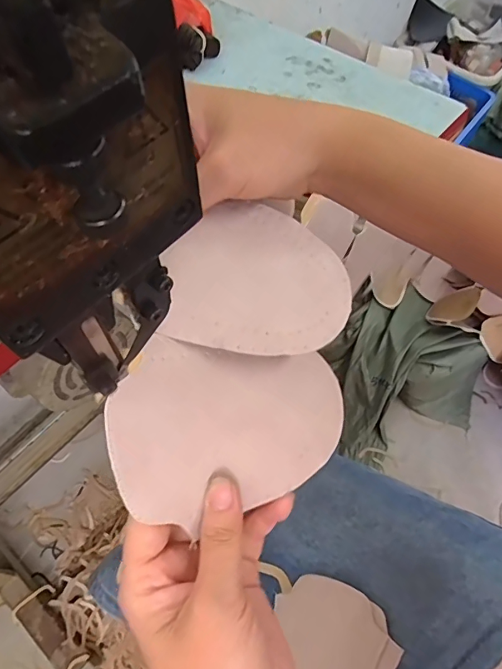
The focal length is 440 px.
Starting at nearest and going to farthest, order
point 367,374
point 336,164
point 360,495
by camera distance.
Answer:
point 336,164 < point 360,495 < point 367,374

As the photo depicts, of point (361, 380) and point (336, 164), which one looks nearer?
point (336, 164)

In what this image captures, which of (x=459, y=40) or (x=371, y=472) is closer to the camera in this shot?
(x=371, y=472)

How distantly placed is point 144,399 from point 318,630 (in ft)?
1.039

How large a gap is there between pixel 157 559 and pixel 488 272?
9.81 inches

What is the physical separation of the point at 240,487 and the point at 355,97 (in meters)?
0.516

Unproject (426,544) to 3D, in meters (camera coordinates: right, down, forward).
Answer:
(0.167, 0.200, 0.423)

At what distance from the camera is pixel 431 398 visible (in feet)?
3.522

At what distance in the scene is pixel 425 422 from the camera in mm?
1085

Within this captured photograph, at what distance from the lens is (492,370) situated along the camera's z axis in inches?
44.06

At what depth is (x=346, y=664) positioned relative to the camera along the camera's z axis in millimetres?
373

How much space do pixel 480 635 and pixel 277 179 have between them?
403 millimetres

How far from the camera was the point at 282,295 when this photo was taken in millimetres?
224

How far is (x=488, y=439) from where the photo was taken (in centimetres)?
105.8

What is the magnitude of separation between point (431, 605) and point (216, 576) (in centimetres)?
30.9

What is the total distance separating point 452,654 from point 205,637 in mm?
310

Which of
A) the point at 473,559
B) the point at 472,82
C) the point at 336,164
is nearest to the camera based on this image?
the point at 336,164

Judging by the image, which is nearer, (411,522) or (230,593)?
(230,593)

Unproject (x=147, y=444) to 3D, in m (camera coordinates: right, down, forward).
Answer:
(-0.046, 0.048, 0.195)

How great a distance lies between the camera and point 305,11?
1.100 m

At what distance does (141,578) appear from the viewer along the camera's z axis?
19.3 centimetres

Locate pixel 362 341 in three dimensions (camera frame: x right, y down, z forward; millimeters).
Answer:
(257, 16, 1027)

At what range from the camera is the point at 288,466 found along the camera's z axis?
0.731ft
